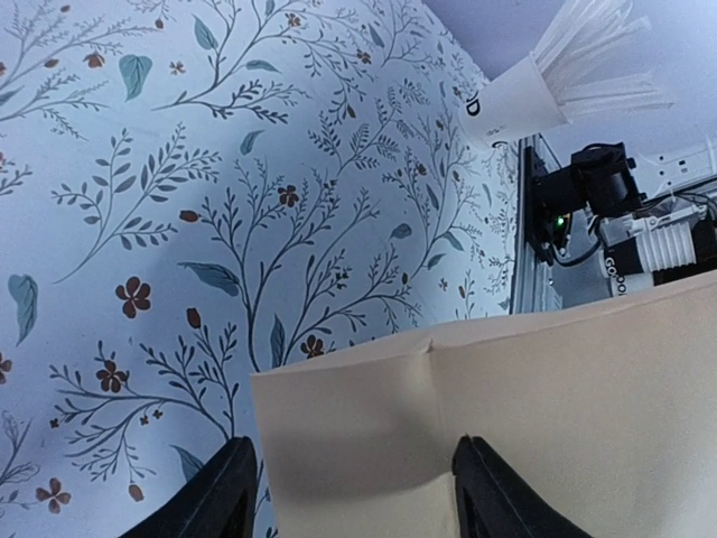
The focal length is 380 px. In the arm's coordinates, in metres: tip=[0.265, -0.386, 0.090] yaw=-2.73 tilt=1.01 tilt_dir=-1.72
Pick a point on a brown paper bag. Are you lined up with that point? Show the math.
Brown paper bag: pixel (594, 397)
Spot straight below the gripper: (331, 452)
Offset right in the image: about 0.037 m
Offset up in the image: about 0.011 m
Image right, in the arm's axes = (cos(yaw), sin(yaw)) = (cos(-2.73), sin(-2.73)) = (-0.916, -0.400)
Image up, in the arm's axes = (-sin(yaw), cos(yaw)) = (0.400, -0.916)
Move = offset right * image right + offset up * image up = 0.037 * (-0.916, -0.400) + 0.011 * (0.400, -0.916) = (-0.029, -0.025) m
Goal = tip + move = (0.265, -0.386) + (-0.029, -0.025) = (0.236, -0.411) m
Distance to move = sqrt((-0.029)^2 + (-0.025)^2) = 0.038 m
Lined up (within 0.02 m)? 0.038 >= 0.02, so no
